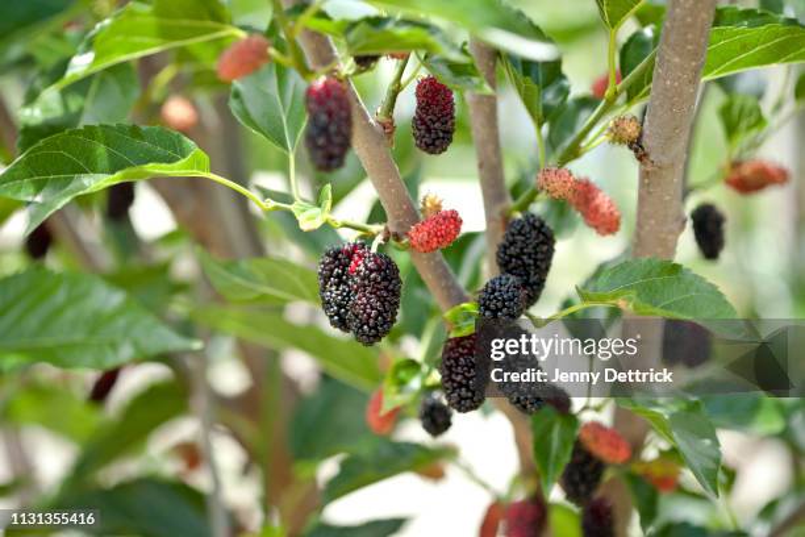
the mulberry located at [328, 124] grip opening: 1 centimetre
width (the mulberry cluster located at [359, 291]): 2 centimetres
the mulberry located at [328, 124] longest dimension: 2 centimetres
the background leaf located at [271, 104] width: 2 centimetres
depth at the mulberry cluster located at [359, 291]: 39 centimetres
